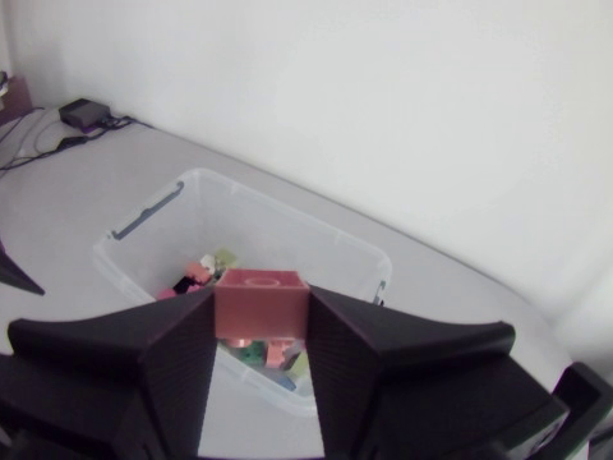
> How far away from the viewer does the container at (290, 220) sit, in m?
I'd say 0.340 m.
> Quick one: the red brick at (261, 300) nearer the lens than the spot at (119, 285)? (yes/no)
yes
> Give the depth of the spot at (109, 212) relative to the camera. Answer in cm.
The depth is 50.4 cm.
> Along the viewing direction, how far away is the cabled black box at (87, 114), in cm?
Approximately 69.4 cm.
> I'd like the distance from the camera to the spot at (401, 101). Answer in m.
0.457 m or so.
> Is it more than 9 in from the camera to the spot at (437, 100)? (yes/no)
yes
